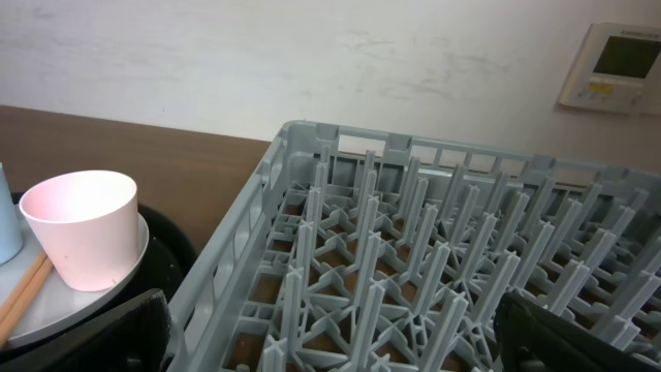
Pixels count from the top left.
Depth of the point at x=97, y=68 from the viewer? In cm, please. 59.0 centimeters
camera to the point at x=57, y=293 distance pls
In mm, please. 281 millimeters
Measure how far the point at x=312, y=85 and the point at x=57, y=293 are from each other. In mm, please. 444 millimeters
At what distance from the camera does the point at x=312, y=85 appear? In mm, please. 575 millimeters
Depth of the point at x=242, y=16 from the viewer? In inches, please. 20.9 inches
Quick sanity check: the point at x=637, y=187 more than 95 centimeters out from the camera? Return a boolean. false
